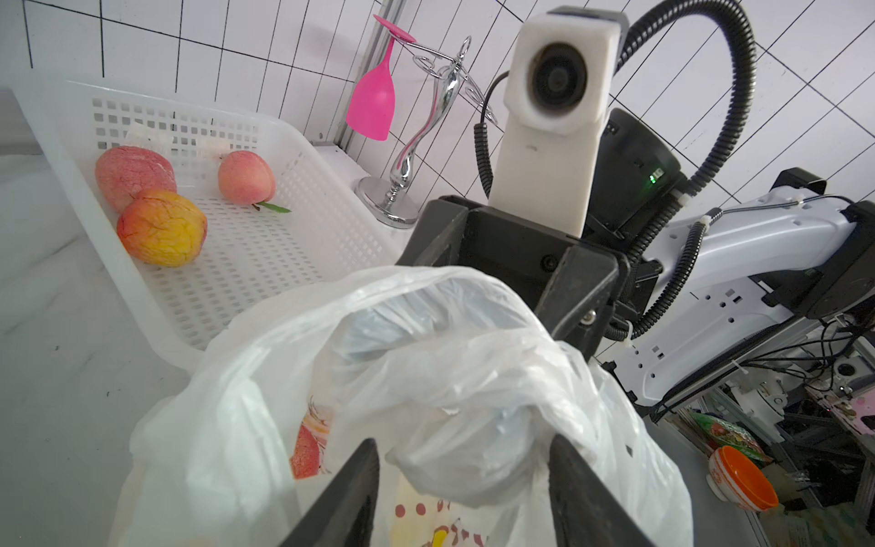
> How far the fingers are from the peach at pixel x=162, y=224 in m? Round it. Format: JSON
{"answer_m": 0.36}
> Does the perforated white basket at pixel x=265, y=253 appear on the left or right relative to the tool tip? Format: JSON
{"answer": "left"}
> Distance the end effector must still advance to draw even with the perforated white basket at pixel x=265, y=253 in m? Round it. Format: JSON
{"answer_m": 0.32}
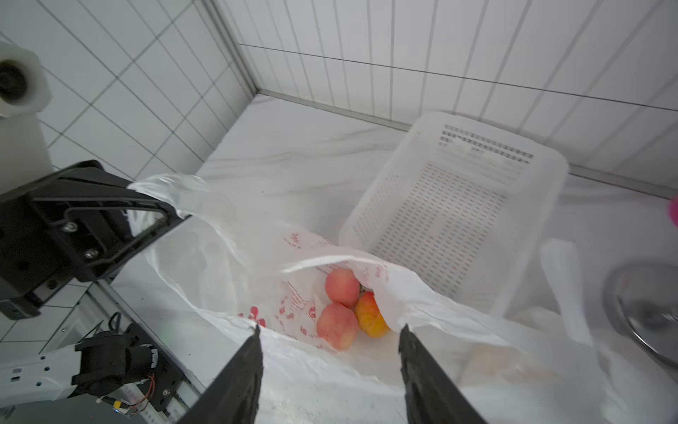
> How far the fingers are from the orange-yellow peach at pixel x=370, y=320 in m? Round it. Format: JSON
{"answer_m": 0.33}
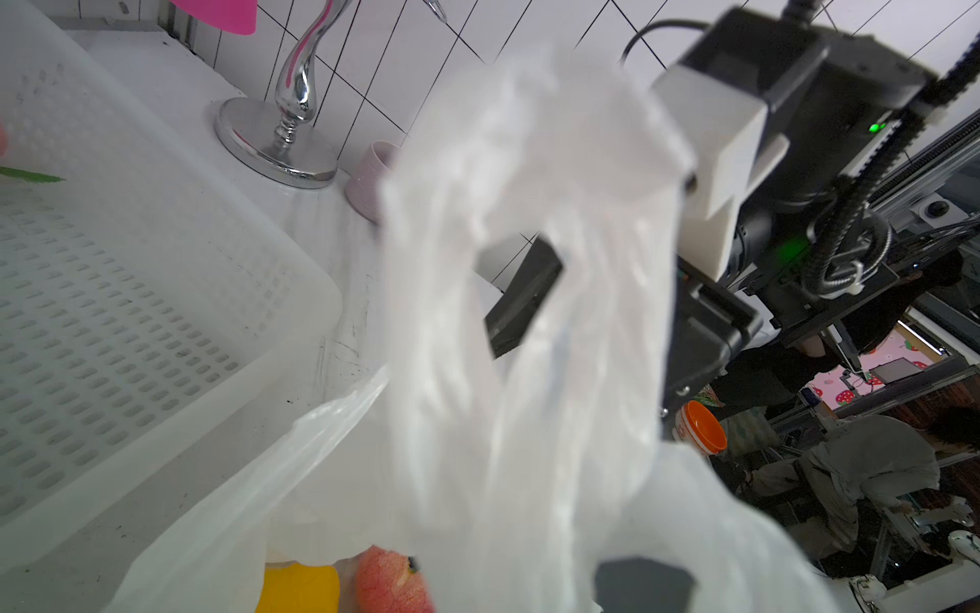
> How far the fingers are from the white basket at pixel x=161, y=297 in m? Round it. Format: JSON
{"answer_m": 0.36}
